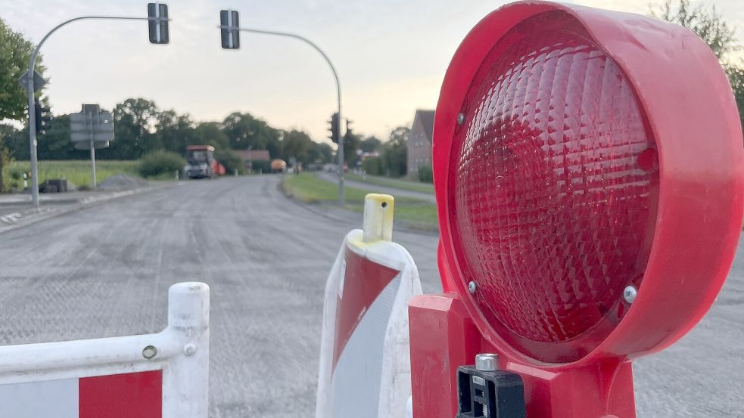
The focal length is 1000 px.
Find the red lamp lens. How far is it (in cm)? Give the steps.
Position in the image: (551, 188)
Edge pixels: (551, 13), (554, 360)
Span in the image = √((554 − 551)² + (360 − 13)²) = 347 px
Physical span ≈ 18.5 cm
Distance = focal length × physical span / span in the image = 1000 × 18.5 / 347 = 53.3 cm
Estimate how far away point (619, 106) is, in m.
0.52
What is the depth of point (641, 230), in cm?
51.8
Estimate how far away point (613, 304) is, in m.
0.52
